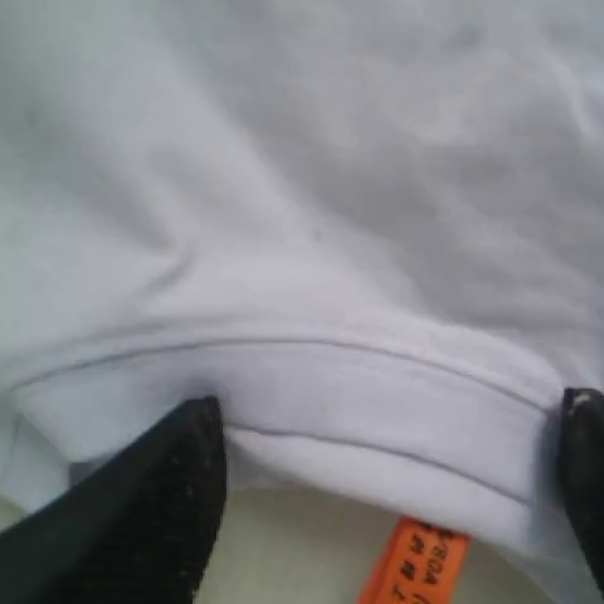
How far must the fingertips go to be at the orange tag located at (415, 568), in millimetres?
27 millimetres
